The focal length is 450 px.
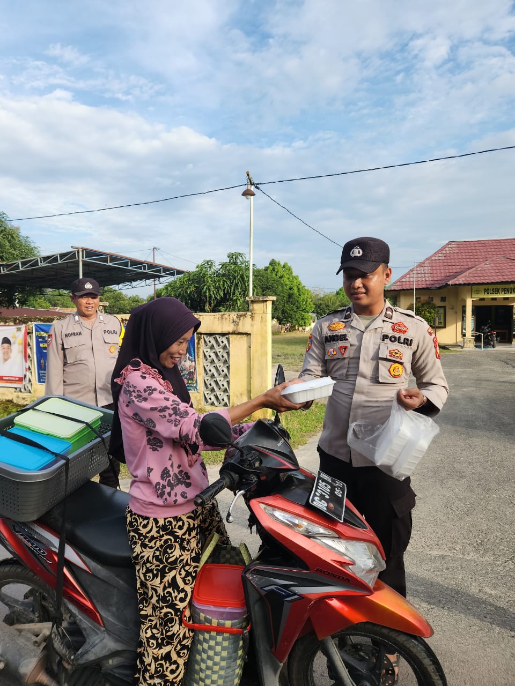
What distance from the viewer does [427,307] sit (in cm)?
2034

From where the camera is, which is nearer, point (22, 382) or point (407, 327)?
point (407, 327)

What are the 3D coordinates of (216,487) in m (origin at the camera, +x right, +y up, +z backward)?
(-0.12, -0.43, -1.36)

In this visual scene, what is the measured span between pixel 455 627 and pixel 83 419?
6.92 feet

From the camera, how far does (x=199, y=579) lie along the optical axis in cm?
170

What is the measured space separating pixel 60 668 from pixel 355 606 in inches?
47.6

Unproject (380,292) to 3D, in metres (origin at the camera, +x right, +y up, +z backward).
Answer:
(0.56, 0.23, -2.07)

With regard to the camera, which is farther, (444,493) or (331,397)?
(444,493)

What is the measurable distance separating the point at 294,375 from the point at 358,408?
34.8ft

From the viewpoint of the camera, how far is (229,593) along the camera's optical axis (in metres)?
1.63

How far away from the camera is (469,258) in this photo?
2233 centimetres

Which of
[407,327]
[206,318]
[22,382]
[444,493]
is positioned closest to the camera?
[407,327]

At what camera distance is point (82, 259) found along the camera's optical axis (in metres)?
16.1

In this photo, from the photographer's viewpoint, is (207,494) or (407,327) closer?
(207,494)

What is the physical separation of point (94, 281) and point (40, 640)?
8.52 feet

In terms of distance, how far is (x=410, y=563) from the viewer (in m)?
2.91

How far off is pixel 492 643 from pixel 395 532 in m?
0.88

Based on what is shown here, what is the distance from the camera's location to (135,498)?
5.38ft

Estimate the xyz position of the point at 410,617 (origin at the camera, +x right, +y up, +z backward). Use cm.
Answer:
(48, -87, -143)

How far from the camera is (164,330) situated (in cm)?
161

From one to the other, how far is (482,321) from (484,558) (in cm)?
2233

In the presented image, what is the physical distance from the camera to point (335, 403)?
212 cm

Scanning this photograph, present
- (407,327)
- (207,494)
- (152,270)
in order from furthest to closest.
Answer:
(152,270), (407,327), (207,494)
